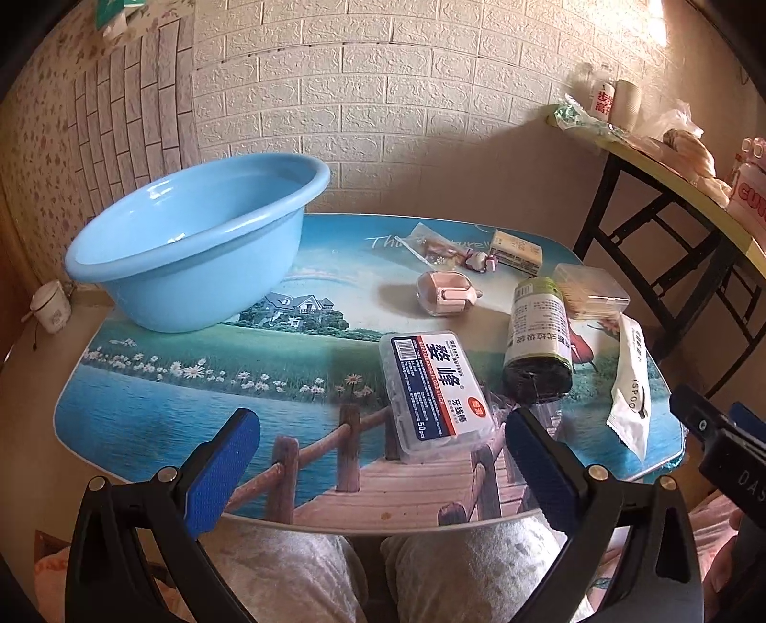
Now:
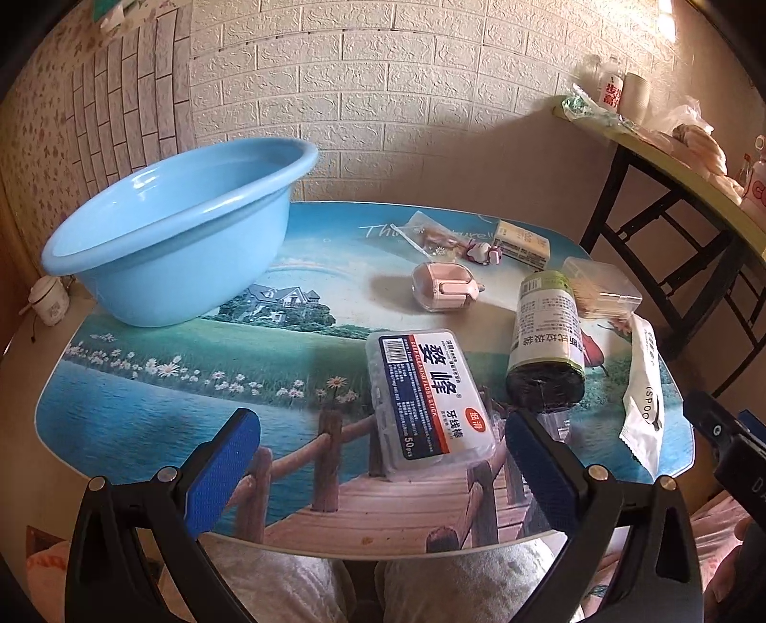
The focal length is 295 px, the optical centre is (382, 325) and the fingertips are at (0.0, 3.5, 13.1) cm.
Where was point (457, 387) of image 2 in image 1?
[460, 380]
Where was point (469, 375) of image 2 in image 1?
[470, 370]
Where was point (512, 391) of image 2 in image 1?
[509, 384]
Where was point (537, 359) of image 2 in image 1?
[529, 355]
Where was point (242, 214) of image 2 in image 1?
[263, 231]
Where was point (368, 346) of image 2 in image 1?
[381, 347]
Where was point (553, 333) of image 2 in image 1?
[542, 332]
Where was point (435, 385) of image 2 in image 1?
[441, 378]
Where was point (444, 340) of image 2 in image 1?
[447, 340]
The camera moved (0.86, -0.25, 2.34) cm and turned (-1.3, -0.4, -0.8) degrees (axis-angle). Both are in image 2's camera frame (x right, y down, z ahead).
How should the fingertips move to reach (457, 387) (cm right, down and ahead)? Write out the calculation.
Same point in image 1: (460, 380)
Lens distortion: small
Corrected for the turn = (460, 380) rotated by (1.3, 0.4, 0.8) degrees = (461, 374)
Parallax in y = 374 - 387 = -13 px
Pixels from centre = 374 - 325 = 49 px
Depth = (focal length * move down - pixels from centre * move ahead) / parallax = (295 * (-0.25) - 49 * 2.34) / (-13) = (-73.75 - 114.66) / (-13) = -188.41 / (-13) = 14.5 cm
Right of the camera: about 3.9 cm
Down from the camera: about 3.2 cm
From the fingertips = (right, down, depth) - fingertips = (3.9, 3.2, 14.5) - (0.0, 3.5, 13.1) = (3.9, -0.3, 1.4) cm
If I closed now, would that point be between the fingertips? maybe
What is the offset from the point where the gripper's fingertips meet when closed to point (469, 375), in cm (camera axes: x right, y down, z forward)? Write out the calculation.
Same point in image 1: (470, 370)
Lens distortion: small
Corrected for the turn = (470, 370) rotated by (1.3, 0.4, 0.8) degrees = (471, 364)
Parallax in y = 364 - 375 = -11 px
Pixels from centre = 364 - 325 = 39 px
Depth = (focal length * move down - pixels from centre * move ahead) / parallax = (295 * (-0.25) - 39 * 2.34) / (-11) = (-73.75 - 91.26) / (-11) = -165.01 / (-11) = 15.0 cm
Right of the camera: about 4.6 cm
Down from the camera: about 2.7 cm
From the fingertips = (right, down, depth) - fingertips = (4.6, 2.7, 15.0) - (0.0, 3.5, 13.1) = (4.6, -0.8, 1.9) cm
If I closed now, would that point be between the fingertips? no
